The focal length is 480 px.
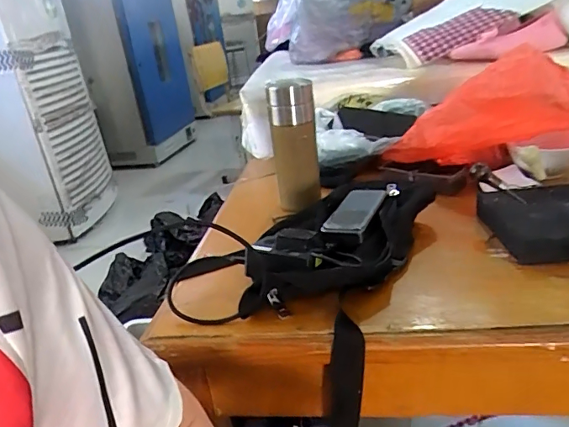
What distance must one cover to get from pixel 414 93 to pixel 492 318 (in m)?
0.596

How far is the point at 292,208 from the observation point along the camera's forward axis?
729 millimetres

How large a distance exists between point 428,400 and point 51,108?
7.433 feet

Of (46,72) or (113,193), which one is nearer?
(46,72)

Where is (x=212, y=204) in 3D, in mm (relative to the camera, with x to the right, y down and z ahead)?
(-292, -36, 1923)

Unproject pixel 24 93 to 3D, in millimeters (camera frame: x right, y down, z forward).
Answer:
(-1050, -484, 1923)

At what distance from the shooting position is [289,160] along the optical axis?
72.0 centimetres

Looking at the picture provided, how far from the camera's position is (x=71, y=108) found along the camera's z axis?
90.01 inches

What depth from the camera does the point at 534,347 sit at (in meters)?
0.428

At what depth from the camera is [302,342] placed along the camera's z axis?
17.92 inches

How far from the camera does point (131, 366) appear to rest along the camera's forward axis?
0.283 meters

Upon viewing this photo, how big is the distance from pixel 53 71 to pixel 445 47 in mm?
1941

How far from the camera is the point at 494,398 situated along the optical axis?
472 millimetres

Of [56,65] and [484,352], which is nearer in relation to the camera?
[484,352]

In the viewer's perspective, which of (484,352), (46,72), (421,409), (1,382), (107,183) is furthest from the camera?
(107,183)

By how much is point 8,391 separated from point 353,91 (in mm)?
887

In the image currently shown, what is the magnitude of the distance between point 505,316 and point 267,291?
0.754ft

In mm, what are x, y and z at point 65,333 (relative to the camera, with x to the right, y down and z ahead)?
(-110, 60, 239)

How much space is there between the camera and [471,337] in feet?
1.434

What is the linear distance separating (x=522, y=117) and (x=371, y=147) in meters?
0.230

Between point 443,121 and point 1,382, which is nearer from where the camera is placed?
point 1,382

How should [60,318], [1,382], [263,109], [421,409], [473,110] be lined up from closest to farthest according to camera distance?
[1,382] < [60,318] < [421,409] < [473,110] < [263,109]

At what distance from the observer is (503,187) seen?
1.986 ft
